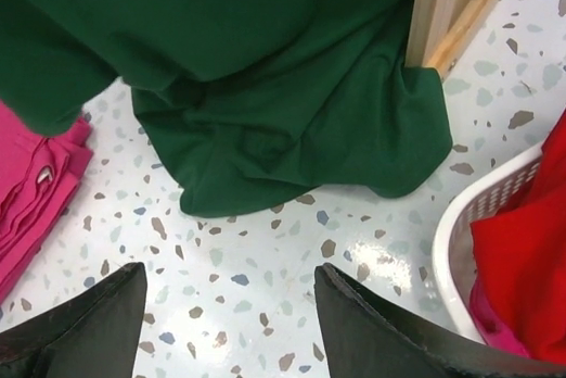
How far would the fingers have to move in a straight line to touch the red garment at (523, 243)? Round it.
24 cm
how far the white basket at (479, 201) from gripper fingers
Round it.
28 cm
